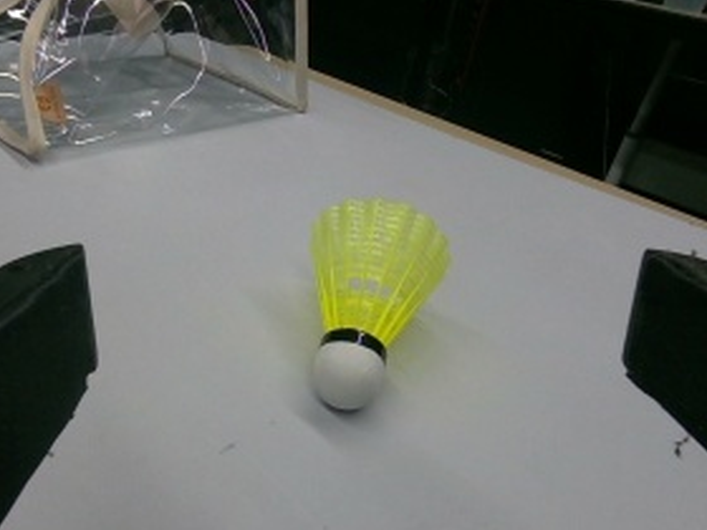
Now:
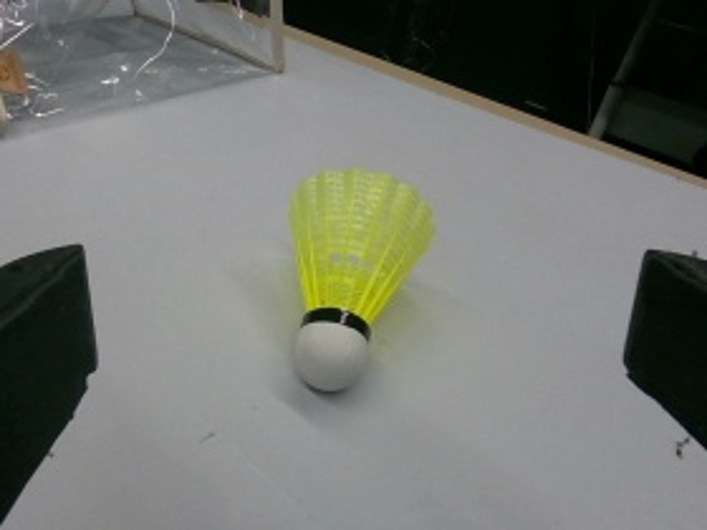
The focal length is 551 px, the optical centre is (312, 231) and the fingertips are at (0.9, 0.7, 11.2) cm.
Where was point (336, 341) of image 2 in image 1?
[353, 361]
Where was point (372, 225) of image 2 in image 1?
[391, 252]
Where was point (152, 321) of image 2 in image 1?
[175, 339]
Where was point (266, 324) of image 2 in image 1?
[286, 345]
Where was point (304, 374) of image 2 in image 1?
[321, 393]
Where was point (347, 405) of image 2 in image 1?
[362, 423]
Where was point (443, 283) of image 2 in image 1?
[457, 314]
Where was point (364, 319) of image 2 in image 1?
[381, 341]
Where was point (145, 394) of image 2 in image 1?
[166, 407]
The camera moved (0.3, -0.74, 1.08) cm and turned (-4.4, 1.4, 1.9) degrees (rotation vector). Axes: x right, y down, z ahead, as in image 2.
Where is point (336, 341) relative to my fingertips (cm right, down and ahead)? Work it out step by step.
In image 1: (353, 361)
Lens distortion: small
With the camera's turn undone = (353, 361) rotated by (4.4, -1.4, -1.9) degrees = (342, 316)
Disparity in y = 316 - 341 = -25 px
Pixels from centre = 316 - 231 = 85 px
Depth = (focal length * move down - pixels from centre * move ahead) / disparity = (551 * (-0.74) - 85 * 1.08) / (-25) = (-407.74 - 91.8) / (-25) = -499.54 / (-25) = 20.0 cm
Right of the camera = (x - centre x) * depth / focal length = (336 - 312) * 20.0 / 551 = 0.9 cm
Down from the camera = (y - centre y) * depth / focal length = (341 - 231) * 20.0 / 551 = 4.0 cm
Offset = (right, down, depth) - fingertips = (0.9, 4.0, 20.0) - (0.9, 0.7, 11.2) = (0.0, 3.3, 8.8) cm
Would the fingertips close on that exact spot? no
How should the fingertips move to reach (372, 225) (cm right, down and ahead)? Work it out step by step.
In image 1: (391, 252)
Lens distortion: small
With the camera's turn undone = (391, 252) rotated by (4.4, -1.4, -1.9) degrees = (377, 207)
Disparity in y = 207 - 225 = -18 px
Pixels from centre = 207 - 231 = -24 px
Depth = (focal length * move down - pixels from centre * move ahead) / disparity = (551 * (-0.74) - (-24) * 1.08) / (-18) = (-407.74 - (-25.92)) / (-18) = -381.82 / (-18) = 21.2 cm
Right of the camera = (x - centre x) * depth / focal length = (372 - 312) * 21.2 / 551 = 2.3 cm
Down from the camera = (y - centre y) * depth / focal length = (225 - 231) * 21.2 / 551 = -0.2 cm
Offset = (right, down, depth) - fingertips = (2.3, -0.2, 21.2) - (0.9, 0.7, 11.2) = (1.4, -0.9, 10.0) cm
Would the fingertips close on that exact spot? no
